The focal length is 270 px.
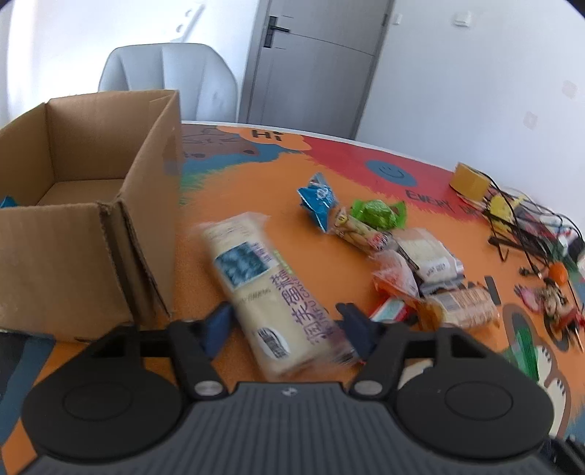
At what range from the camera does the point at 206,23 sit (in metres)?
1.252

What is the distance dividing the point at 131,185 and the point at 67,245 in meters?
0.034

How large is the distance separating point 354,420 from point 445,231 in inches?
13.07

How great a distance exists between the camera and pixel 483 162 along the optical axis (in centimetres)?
76.7

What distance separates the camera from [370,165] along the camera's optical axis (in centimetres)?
43.1

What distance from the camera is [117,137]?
21.8 centimetres

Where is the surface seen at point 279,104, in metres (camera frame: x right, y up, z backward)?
(-0.064, 0.971, -1.718)

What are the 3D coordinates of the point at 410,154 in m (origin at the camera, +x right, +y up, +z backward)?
(0.618, 0.461, -1.238)

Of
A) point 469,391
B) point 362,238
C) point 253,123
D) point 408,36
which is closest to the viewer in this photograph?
point 469,391

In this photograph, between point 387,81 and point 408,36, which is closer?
point 408,36

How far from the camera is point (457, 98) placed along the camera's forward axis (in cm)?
86.3

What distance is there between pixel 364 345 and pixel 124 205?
4.11 inches

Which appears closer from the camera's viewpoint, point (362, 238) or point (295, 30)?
point (362, 238)

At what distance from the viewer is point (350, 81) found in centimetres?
164.1

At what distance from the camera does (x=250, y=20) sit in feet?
4.227

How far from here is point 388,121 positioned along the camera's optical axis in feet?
4.708

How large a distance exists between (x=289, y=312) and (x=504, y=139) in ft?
3.234

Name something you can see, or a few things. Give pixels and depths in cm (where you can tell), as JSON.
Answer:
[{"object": "long cream wafer packet", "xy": [271, 292], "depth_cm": 14.5}, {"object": "open cardboard box", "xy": [88, 204]}]
